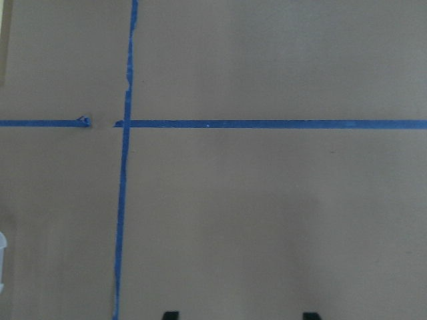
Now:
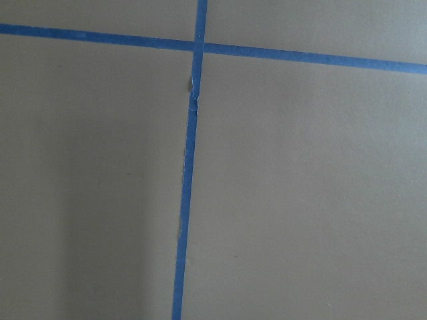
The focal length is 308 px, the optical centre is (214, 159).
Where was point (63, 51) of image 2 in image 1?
[334, 138]
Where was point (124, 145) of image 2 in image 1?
[398, 223]
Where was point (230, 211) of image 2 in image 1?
out of view
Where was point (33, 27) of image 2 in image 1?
[306, 120]
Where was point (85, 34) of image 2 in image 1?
[354, 122]
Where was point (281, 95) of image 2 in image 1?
out of view
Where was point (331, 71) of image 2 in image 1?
out of view
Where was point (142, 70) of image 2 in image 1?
[412, 150]
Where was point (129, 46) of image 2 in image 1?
[398, 129]
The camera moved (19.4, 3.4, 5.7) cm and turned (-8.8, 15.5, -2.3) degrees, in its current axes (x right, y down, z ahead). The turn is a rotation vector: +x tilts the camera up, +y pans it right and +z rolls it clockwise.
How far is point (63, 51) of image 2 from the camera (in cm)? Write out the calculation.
In image 1: (334, 138)
Lens distortion: small
With the camera's turn undone = (334, 138) rotated by (8.8, -15.5, 2.3) degrees = (248, 95)
Parallax in x = 248 − 63 = 185 px
Pixels from centre = 248 − 214 = 34 px
Depth = (focal length × move right − pixels from centre × move ahead) ÷ parallax = (308 × 19.4 − 34 × 5.7) ÷ 185 = (5975.2 − 193.8) ÷ 185 = 5781.4 ÷ 185 = 31.3 cm
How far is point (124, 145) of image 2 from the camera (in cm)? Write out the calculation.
In image 1: (398, 223)
Lens distortion: small
With the camera's turn undone = (398, 223) rotated by (8.8, -15.5, 2.3) degrees = (295, 175)
Parallax in x = 295 − 124 = 171 px
Pixels from centre = 295 − 214 = 81 px
Depth = (focal length × move right − pixels from centre × move ahead) ÷ parallax = (308 × 19.4 − 81 × 5.7) ÷ 171 = (5975.2 − 461.7) ÷ 171 = 5513.5 ÷ 171 = 32.2 cm
